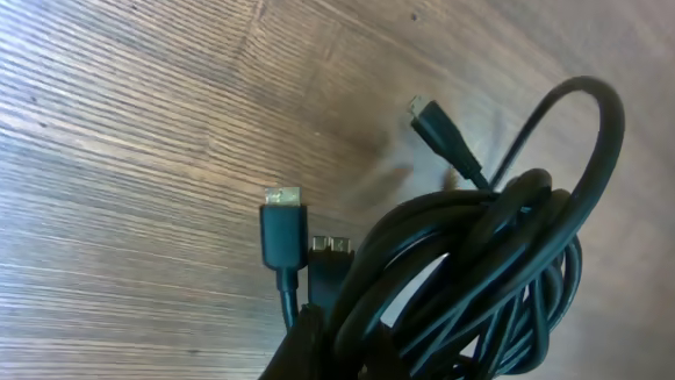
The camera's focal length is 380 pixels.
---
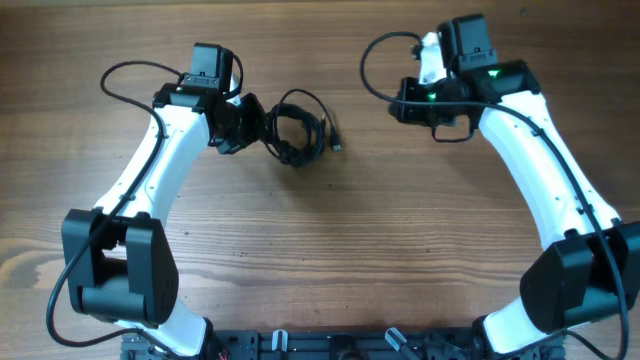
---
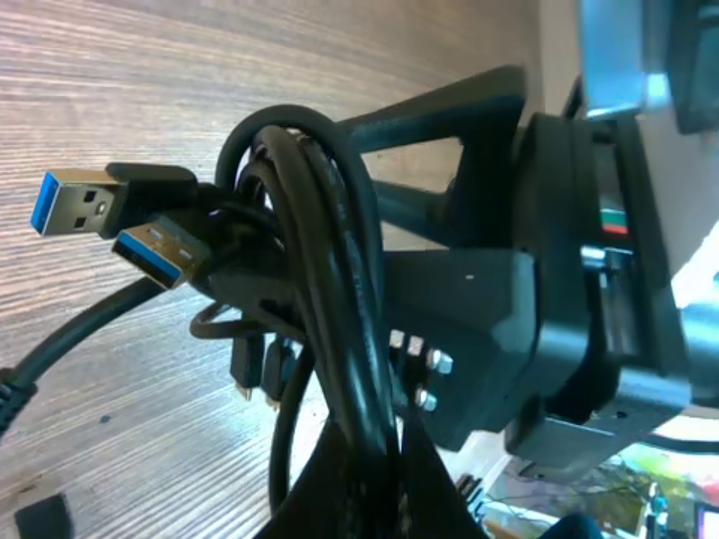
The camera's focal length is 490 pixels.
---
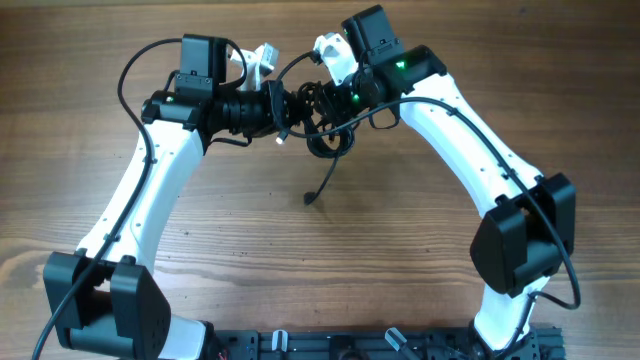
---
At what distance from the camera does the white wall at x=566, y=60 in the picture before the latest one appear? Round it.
31 in

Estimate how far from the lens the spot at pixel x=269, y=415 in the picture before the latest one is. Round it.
14 in

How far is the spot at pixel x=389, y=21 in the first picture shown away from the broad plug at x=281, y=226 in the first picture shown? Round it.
5 in

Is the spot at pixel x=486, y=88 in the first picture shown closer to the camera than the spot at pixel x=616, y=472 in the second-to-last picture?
Yes

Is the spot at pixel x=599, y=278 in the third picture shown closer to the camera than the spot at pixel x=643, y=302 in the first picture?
Yes

